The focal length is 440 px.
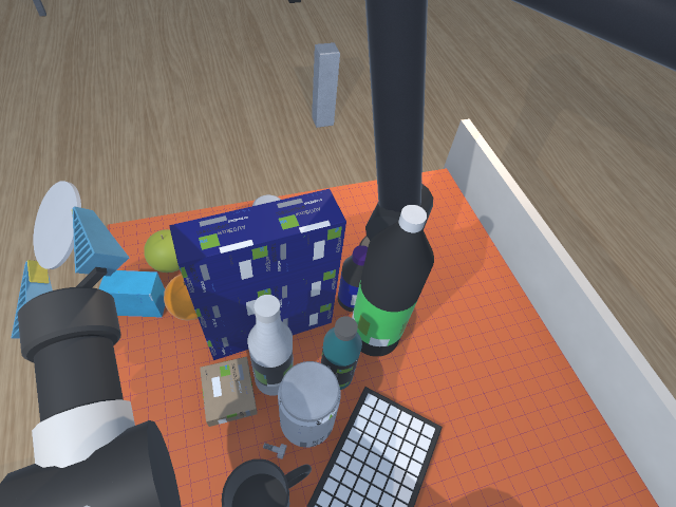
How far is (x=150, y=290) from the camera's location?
0.694 meters

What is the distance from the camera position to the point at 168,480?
368mm

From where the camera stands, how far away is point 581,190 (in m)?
2.042

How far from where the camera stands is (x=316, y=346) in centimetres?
74.3

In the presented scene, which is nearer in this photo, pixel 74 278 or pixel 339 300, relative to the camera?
pixel 339 300

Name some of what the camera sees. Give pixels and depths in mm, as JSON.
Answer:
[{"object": "box", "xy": [261, 263], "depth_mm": 553}, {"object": "bottle", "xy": [269, 345], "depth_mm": 563}, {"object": "mug", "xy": [261, 485], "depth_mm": 612}]

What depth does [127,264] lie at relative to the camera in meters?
0.808

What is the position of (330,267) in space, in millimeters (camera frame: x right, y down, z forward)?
(-11, 20, 623)

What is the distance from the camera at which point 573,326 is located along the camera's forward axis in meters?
0.737

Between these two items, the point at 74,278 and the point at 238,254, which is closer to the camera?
the point at 238,254

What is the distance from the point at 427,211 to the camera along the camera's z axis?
728 mm

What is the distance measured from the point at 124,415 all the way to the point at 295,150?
1788mm

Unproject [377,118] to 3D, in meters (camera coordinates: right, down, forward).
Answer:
(0.052, -0.178, 0.585)

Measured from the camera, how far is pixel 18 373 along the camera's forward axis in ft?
4.444

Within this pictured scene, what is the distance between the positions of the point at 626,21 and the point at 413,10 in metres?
0.200

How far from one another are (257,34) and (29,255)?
5.789ft

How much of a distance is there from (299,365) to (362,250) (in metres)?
0.209

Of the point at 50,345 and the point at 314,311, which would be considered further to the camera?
the point at 314,311
